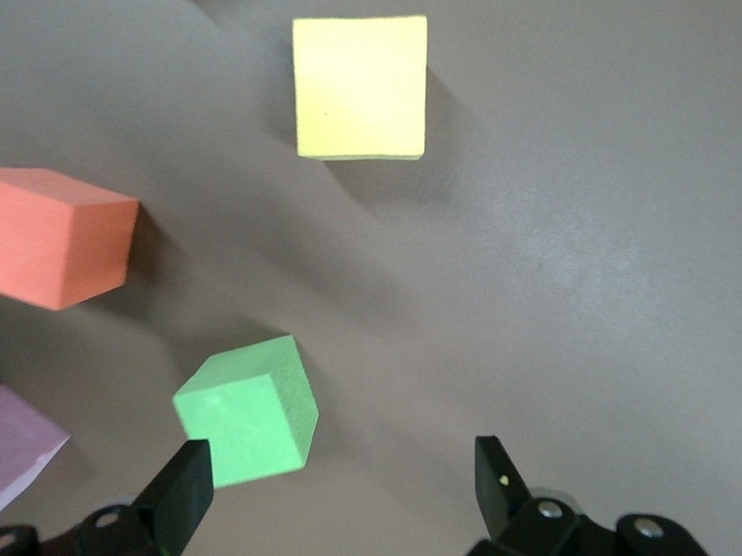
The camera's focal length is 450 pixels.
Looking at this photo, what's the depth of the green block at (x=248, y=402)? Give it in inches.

approximately 9.6 in

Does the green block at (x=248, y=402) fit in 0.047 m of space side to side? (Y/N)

N

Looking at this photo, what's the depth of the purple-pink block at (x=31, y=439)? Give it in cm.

approximately 29.7 cm

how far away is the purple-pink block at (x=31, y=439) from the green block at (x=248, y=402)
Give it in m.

approximately 0.175 m

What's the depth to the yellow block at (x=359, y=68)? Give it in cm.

approximately 20.1 cm

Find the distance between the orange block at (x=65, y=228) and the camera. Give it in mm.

approximately 222 mm

